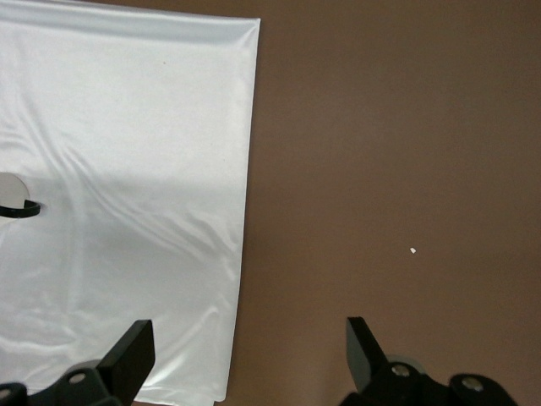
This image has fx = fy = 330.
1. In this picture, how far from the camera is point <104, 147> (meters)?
0.547 m
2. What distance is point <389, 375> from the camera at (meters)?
0.103 m
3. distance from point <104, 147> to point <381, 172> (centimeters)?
46.9 cm
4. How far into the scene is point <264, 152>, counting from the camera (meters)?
0.549 m
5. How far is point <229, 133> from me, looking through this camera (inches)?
21.4 in
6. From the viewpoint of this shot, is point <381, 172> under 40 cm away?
no
